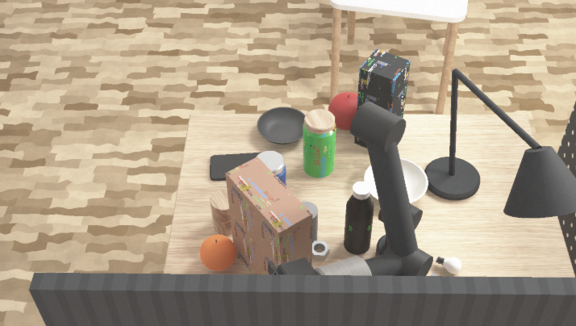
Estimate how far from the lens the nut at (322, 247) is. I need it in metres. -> 1.36
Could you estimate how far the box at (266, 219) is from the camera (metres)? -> 1.14
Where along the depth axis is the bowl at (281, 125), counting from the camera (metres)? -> 1.59
